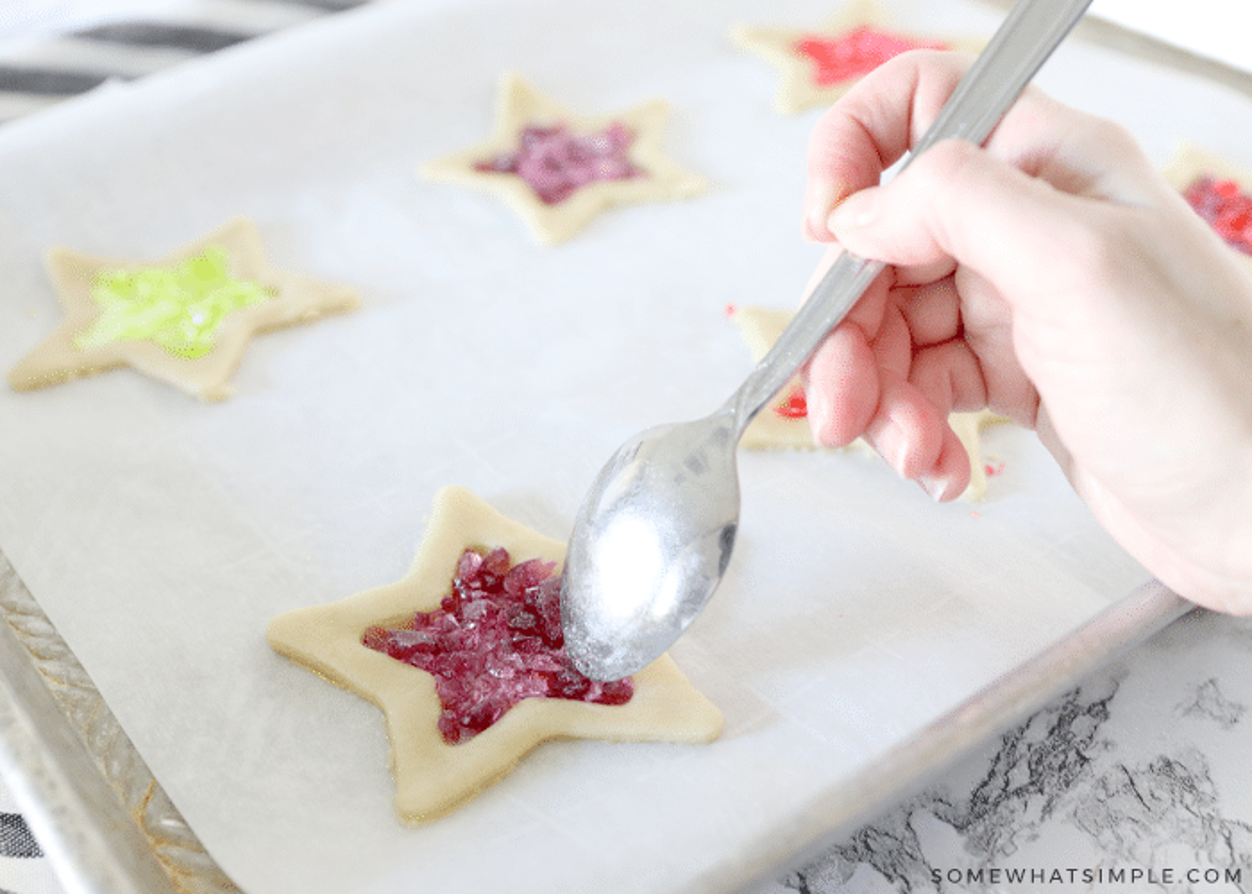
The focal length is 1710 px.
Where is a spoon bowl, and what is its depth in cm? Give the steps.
Position in the image: (651, 542)
Edges: (591, 674), (723, 410)
Size in pixels = √((723 - 591)² + (674 - 410)²) = 295 px
Real size ≈ 5.1 cm
Distance = focal length · real size / size in pixels = 1710 · 5.1 / 295 = 29.6 cm
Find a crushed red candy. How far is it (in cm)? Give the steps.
Position in the image: (494, 646)
Edges: (369, 628), (630, 682)
Size in pixels = √((630 - 369)² + (682 - 628)²) = 267 px
Real size ≈ 4.9 cm
Distance = focal length · real size / size in pixels = 1710 · 4.9 / 267 = 31.4 cm
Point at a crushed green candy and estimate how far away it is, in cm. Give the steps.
Position in the image: (169, 304)
Edges: (74, 340), (265, 288)
Size in pixels = √((265 - 74)² + (340 - 288)²) = 198 px
Real size ≈ 4.6 cm
Distance = focal length · real size / size in pixels = 1710 · 4.6 / 198 = 39.7 cm
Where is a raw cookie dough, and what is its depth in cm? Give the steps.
Position in the image: (417, 694)
Edges: (274, 619), (714, 737)
Size in pixels = √((714 - 274)² + (737 - 619)²) = 456 px
Real size ≈ 8.1 cm
Distance = focal length · real size / size in pixels = 1710 · 8.1 / 456 = 30.4 cm
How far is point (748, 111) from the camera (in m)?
0.482
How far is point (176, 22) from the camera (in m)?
0.519
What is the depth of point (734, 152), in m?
0.464
